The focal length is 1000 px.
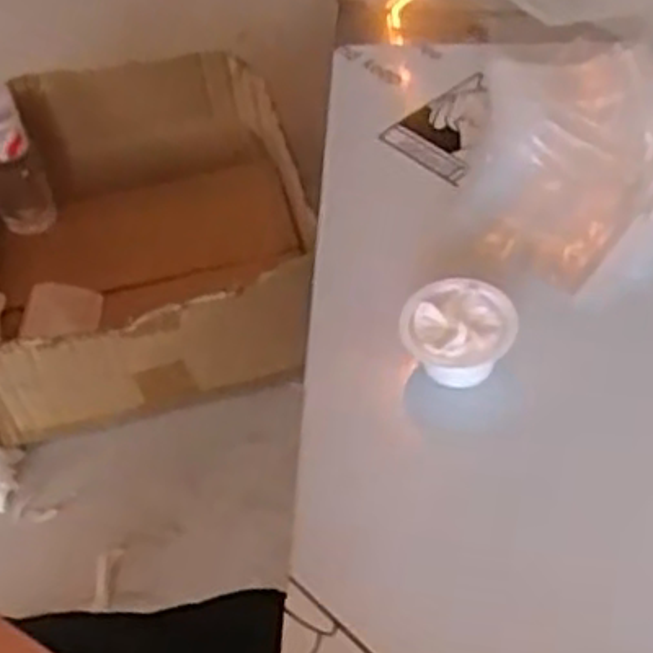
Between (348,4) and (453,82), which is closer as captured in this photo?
(453,82)

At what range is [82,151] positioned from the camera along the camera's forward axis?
1298mm

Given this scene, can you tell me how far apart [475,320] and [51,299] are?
2.536 feet

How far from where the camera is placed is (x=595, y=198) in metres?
0.53

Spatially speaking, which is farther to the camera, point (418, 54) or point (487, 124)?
point (418, 54)

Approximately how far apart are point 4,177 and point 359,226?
2.453 ft

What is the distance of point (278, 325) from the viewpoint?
1.02 m

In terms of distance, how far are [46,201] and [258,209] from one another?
26.7 centimetres

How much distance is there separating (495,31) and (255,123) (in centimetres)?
62.8

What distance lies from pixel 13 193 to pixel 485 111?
29.98 inches

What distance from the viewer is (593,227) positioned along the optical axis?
1.718 feet

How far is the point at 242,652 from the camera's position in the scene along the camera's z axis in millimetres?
484

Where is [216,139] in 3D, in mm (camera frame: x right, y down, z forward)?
(-137, -240, 1314)

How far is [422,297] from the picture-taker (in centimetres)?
47.8

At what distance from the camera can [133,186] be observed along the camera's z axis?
137.7cm

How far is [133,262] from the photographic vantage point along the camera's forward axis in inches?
55.29

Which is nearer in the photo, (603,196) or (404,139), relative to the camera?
(603,196)

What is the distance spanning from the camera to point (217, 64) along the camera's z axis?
4.041 feet

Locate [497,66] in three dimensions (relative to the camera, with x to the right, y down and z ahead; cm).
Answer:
(10.5, -15.9, 60.5)

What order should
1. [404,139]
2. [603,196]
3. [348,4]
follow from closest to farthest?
1. [603,196]
2. [404,139]
3. [348,4]

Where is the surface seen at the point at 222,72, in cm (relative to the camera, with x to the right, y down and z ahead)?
(-12.2, -30.7, 123.9)

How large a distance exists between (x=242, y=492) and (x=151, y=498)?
0.08 m

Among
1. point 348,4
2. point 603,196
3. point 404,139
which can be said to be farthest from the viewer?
point 348,4
